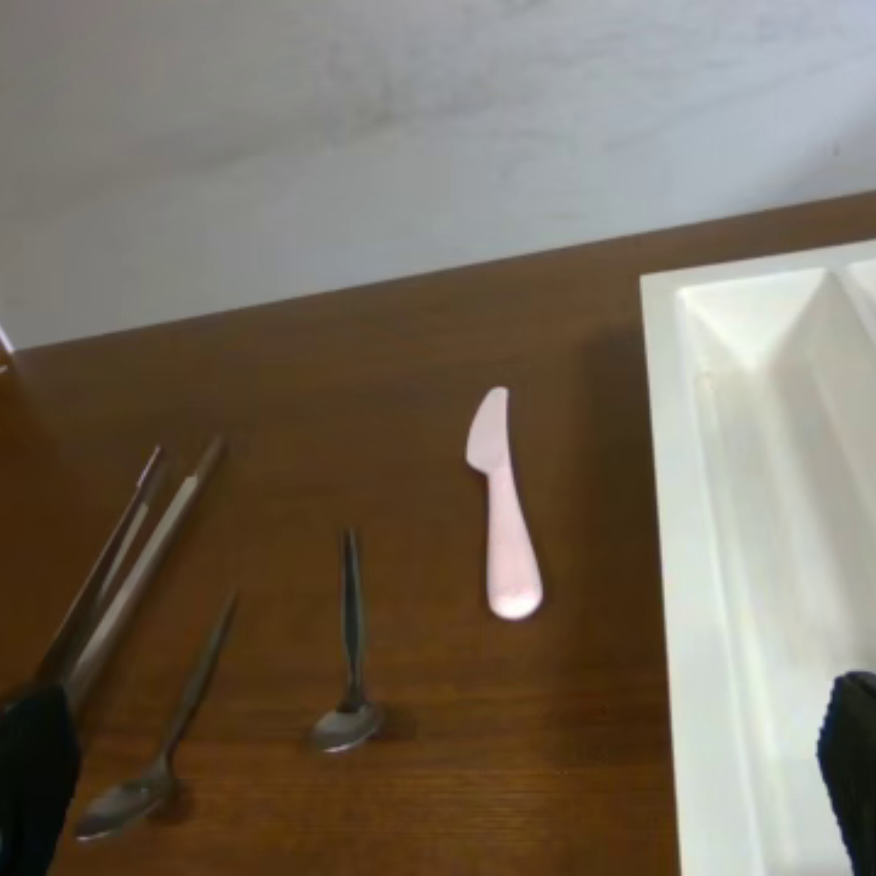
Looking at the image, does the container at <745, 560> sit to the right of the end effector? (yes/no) Yes.
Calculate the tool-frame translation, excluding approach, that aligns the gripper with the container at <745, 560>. Right: 112mm / down: 103mm.
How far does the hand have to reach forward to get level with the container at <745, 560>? 182mm.
